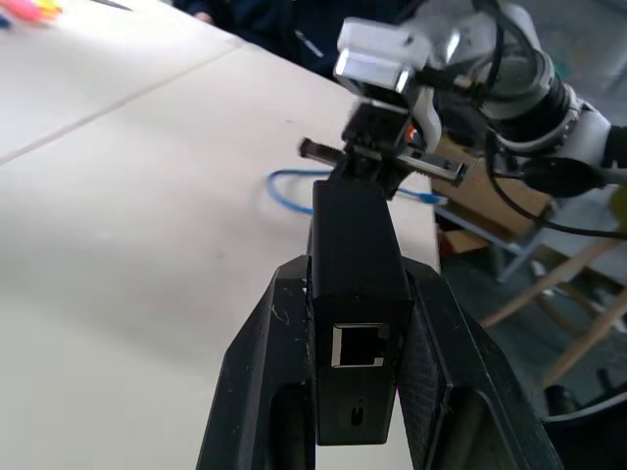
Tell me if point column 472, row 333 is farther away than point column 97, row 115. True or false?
false

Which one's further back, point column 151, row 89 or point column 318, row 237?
point column 151, row 89

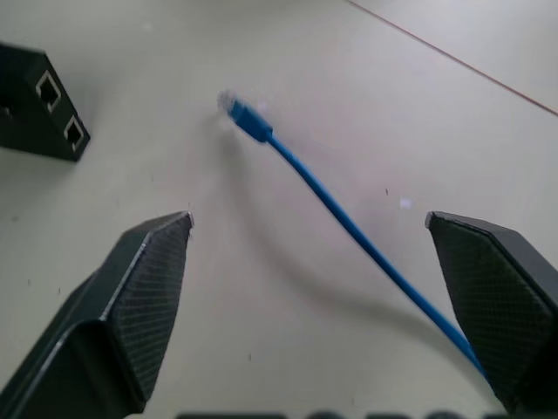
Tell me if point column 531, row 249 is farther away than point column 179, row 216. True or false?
false

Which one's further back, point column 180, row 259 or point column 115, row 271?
point column 180, row 259

